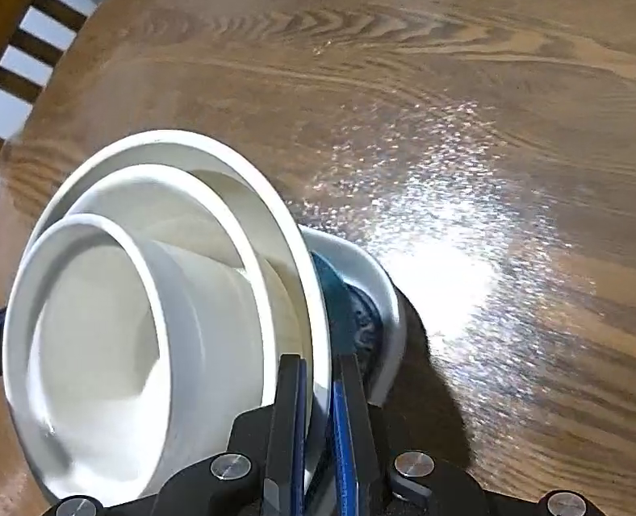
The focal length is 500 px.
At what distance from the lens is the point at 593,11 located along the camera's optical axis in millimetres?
212

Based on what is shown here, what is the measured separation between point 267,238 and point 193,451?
5.9cm

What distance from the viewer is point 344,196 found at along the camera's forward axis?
0.237 metres

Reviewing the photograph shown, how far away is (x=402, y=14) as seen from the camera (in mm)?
263

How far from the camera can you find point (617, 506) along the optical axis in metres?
0.143

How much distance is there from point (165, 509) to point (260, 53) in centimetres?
29.1

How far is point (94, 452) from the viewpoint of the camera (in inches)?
5.66

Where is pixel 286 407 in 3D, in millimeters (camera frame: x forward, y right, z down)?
(96, -6, 30)

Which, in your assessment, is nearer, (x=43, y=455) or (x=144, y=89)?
(x=43, y=455)

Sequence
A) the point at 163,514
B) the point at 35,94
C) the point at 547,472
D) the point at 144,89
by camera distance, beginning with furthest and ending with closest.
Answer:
the point at 35,94
the point at 144,89
the point at 547,472
the point at 163,514

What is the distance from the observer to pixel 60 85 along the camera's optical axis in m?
0.419

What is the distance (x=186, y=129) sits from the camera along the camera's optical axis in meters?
0.305

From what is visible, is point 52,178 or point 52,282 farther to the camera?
point 52,178

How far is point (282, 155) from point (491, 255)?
0.124m

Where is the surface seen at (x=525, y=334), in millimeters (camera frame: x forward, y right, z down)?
(181, 81, 31)

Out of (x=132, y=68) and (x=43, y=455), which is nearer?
(x=43, y=455)

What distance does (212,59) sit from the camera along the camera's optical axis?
322mm

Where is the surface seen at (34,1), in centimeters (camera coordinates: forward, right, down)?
(49.7, -36.2, -32.5)

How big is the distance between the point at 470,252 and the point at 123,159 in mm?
141

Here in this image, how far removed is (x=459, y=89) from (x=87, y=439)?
8.79 inches

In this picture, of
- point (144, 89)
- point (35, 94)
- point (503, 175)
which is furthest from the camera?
point (35, 94)

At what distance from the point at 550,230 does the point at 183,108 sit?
9.51 inches

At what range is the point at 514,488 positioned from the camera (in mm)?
163
